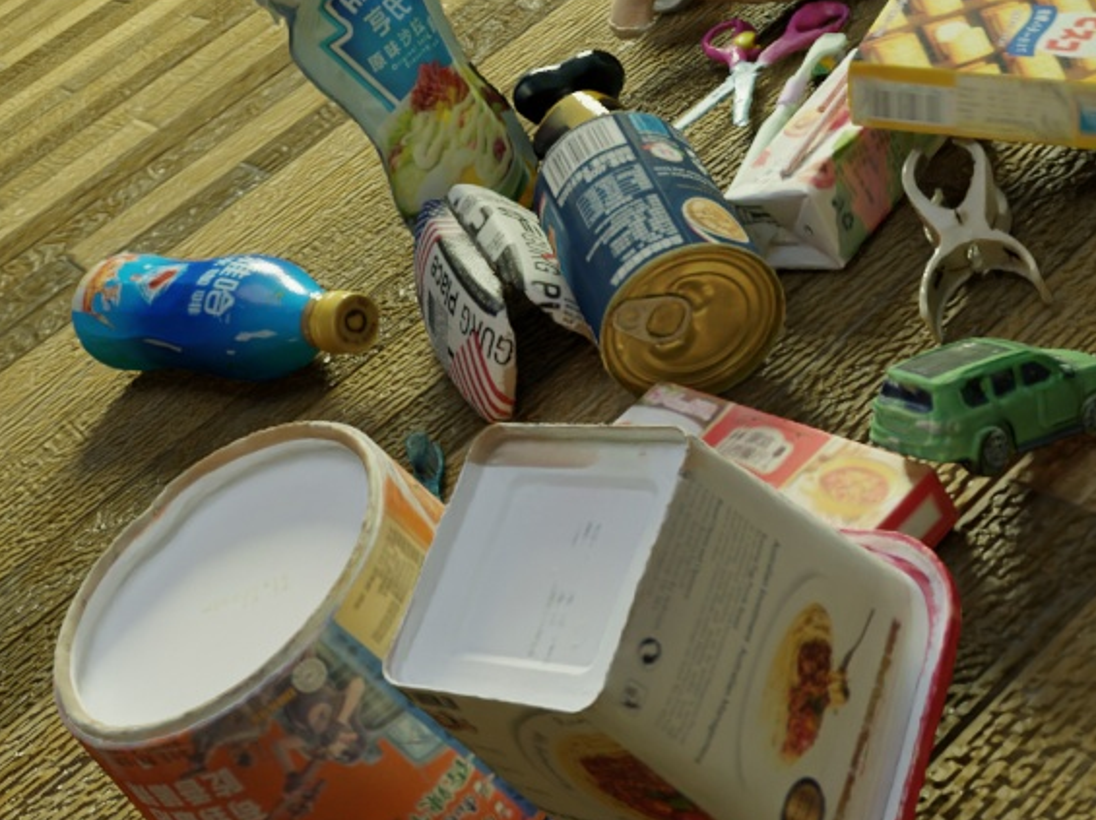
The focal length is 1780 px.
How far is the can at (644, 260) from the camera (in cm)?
72.7
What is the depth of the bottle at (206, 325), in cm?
91.4
